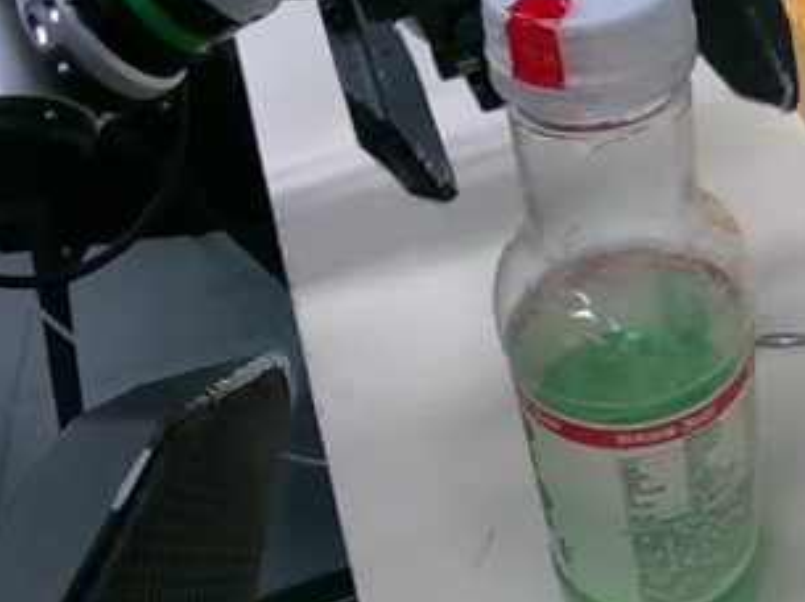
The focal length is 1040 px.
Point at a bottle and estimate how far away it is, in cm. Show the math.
Position in the image: (624, 302)
Opposite edges: (498, 314), (743, 277)
Apparent span = sqrt((743 - 498)^2 + (314 - 277)^2) = 248 px
Physical span ≈ 5.6 cm
Depth = focal length * physical span / apparent span = 1040 * 5.6 / 248 = 23.5 cm
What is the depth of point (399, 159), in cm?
26.7
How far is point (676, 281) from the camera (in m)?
0.224
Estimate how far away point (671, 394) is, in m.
0.233
